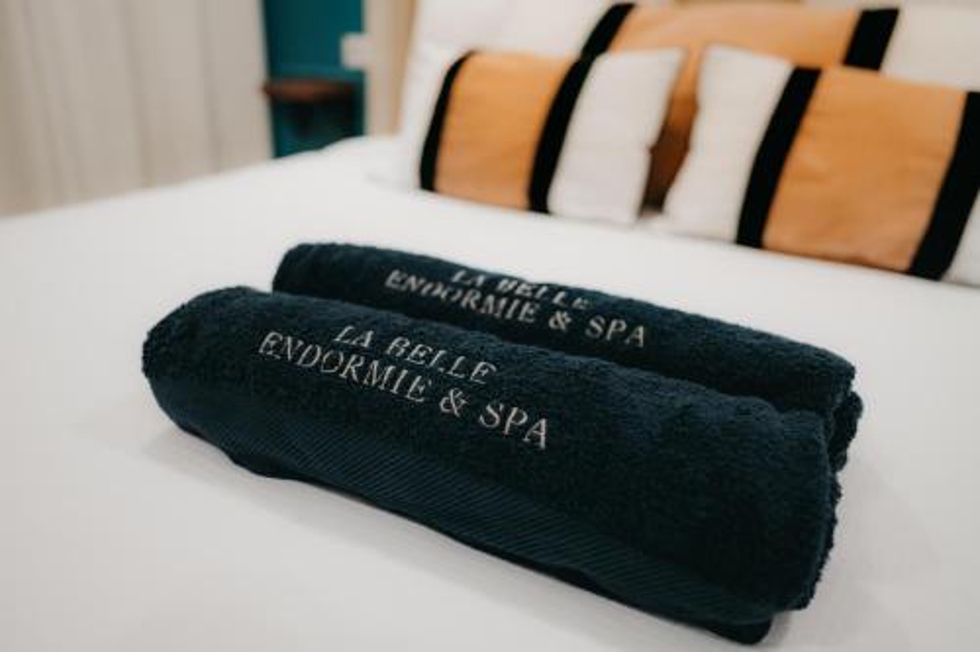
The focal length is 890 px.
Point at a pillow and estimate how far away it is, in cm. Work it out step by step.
Location: (539, 130)
Endpoints: (402, 136), (661, 124)
Size in pixels = sqrt((661 - 402)^2 + (136 - 124)^2) = 259 px
True size ≈ 44.0 cm
Distance from the camera = focal length * true size / size in pixels = 890 * 44.0 / 259 = 151.2 cm
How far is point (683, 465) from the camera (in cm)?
61.3
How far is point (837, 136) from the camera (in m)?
1.299
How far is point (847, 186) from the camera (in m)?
1.282
